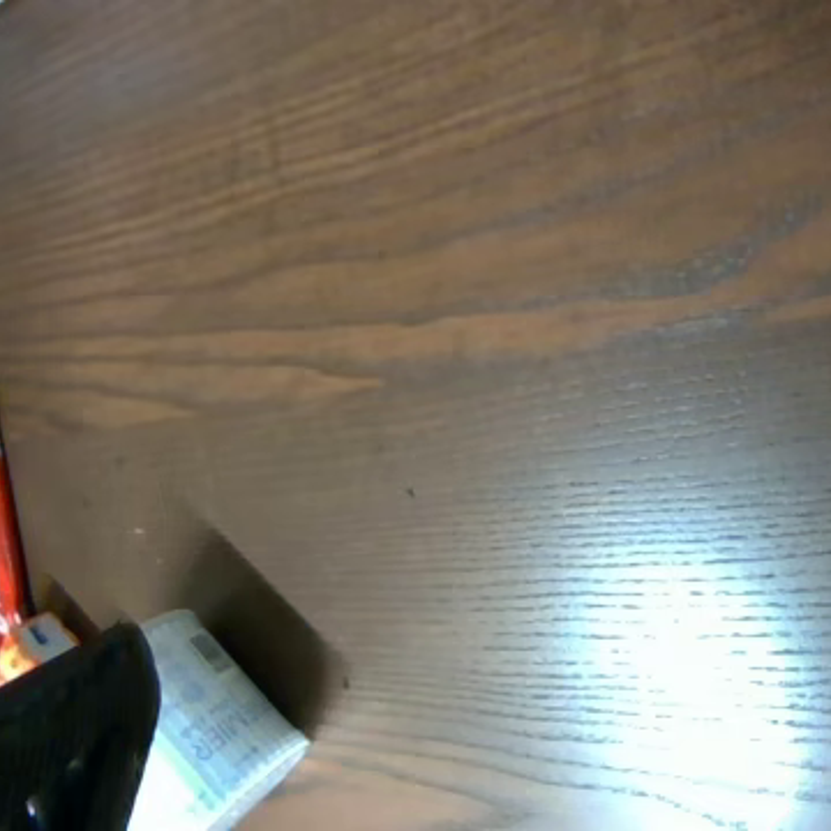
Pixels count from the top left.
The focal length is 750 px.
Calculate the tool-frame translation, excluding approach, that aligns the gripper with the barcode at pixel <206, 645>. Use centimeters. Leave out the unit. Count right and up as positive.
[-13.8, -15.8]

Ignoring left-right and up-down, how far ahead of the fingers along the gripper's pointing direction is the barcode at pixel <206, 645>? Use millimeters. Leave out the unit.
182

